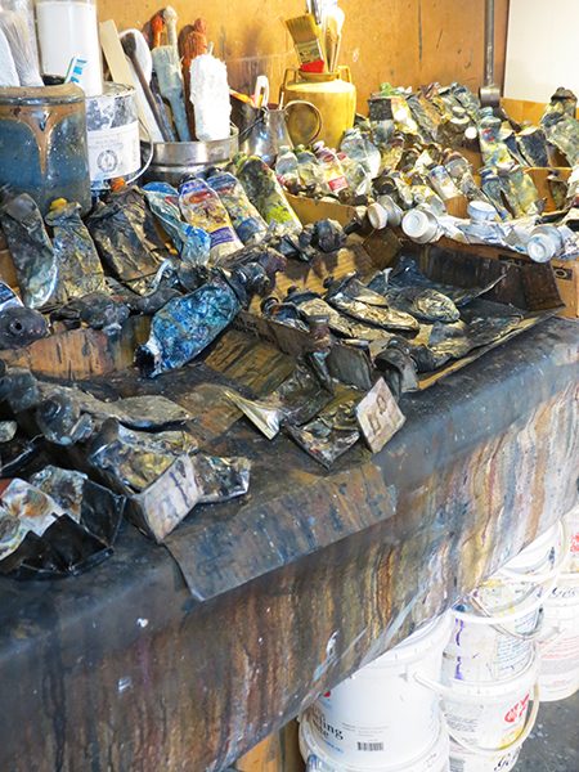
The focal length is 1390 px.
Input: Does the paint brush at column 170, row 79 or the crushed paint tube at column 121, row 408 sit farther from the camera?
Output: I'd go with the paint brush.
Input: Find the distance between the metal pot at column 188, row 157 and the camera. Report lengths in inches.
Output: Around 84.3 in.
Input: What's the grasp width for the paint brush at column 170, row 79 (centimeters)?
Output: My estimate is 3.8 cm.
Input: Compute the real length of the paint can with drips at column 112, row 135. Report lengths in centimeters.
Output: I'd put the paint can with drips at column 112, row 135 at 14.7 cm.
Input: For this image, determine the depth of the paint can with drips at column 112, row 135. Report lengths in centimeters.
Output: Close to 197.5 cm.
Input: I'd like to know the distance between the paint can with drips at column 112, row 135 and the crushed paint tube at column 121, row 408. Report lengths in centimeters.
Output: It's about 50.3 cm.
